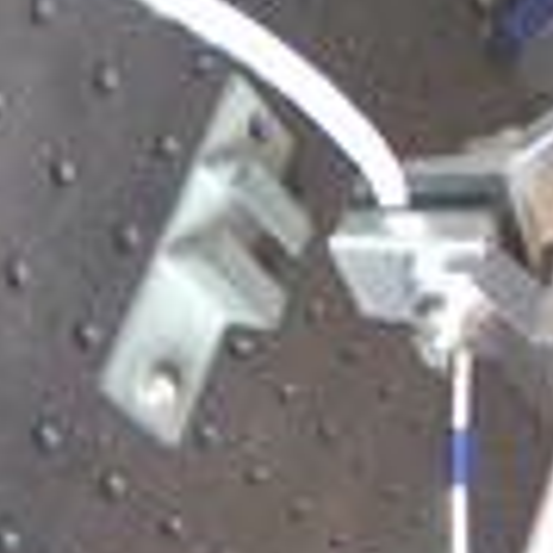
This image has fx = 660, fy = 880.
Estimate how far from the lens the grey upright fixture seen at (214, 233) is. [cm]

18.0 cm

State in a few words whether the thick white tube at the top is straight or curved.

Curved

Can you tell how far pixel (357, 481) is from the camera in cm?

25.9 cm

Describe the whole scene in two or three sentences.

A silvery metal bracket with two raised prongs sits on a dark surface covered in a regular grid of holes. To its right is a metal block with a thick white tube going into its top and a thin white cable with a blue band coming out below. More metal parts are partly visible at the right edge, and the image is rather blurry.

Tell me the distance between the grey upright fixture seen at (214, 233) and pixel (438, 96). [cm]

14.9 cm

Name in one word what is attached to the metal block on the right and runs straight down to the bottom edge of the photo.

Cable

